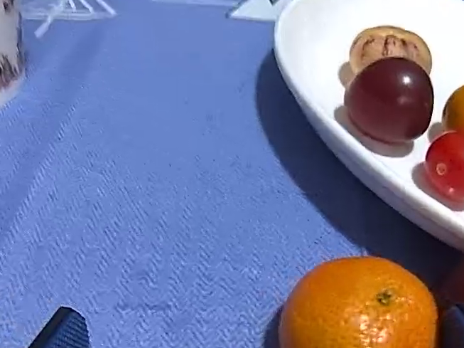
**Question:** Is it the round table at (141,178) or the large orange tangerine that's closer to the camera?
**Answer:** The large orange tangerine is in front.

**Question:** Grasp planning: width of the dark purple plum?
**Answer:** The dark purple plum: about 3.9 cm.

